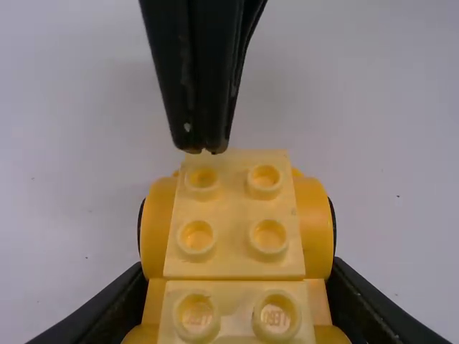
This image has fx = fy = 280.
Query: How far laterally do the gripper fingers have to travel to be aligned with the yellow assembly at (229, 216)? [cm]
Result: left 0.2
Query: by how far is the yellow assembly at (229, 216) above or below the gripper axis in the wrist cam image
[cm]
Result: up 3.2
